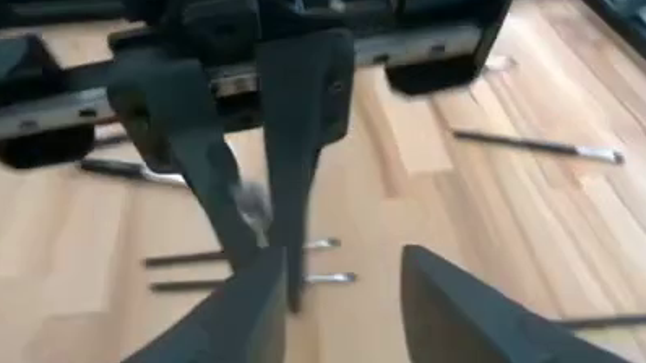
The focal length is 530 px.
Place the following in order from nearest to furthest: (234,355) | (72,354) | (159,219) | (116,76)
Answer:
(234,355), (116,76), (72,354), (159,219)

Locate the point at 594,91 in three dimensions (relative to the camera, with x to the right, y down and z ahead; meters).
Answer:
(0.266, -0.088, 0.527)

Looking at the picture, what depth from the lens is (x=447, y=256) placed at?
1.259 ft

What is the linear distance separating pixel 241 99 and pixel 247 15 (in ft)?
0.103

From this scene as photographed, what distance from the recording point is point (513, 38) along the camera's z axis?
600 millimetres

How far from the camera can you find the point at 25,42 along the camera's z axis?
0.522 feet

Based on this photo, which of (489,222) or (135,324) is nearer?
(135,324)

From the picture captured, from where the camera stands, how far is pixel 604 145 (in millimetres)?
472

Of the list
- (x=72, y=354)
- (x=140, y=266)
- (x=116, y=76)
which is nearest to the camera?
(x=116, y=76)

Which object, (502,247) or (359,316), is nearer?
(359,316)

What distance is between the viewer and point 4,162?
0.189 metres

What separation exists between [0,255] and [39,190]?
0.067 metres

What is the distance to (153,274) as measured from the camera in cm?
36.8

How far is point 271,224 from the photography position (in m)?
0.153

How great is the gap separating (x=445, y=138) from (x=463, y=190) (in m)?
0.065

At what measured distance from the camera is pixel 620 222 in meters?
0.408

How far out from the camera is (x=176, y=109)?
0.516ft

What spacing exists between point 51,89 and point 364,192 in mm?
288

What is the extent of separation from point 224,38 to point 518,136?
0.374 meters

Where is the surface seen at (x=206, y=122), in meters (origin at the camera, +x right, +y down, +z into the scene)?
(-0.036, -0.018, 0.160)

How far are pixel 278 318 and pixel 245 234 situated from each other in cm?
7.6

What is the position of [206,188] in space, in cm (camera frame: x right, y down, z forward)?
(-3.5, 0.2, 15.7)

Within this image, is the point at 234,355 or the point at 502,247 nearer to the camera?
the point at 234,355
